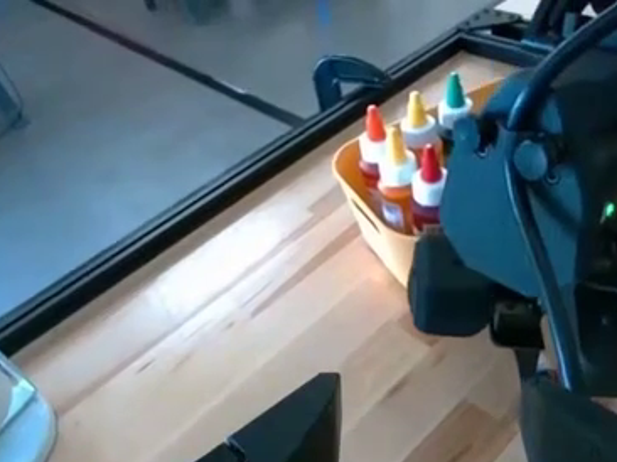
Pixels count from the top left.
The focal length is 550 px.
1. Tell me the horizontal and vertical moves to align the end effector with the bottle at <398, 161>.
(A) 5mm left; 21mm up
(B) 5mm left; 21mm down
(A) 5mm left; 21mm up
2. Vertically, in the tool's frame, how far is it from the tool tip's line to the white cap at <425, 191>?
2mm up.
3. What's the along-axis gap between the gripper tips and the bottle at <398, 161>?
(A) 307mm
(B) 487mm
(A) 307mm
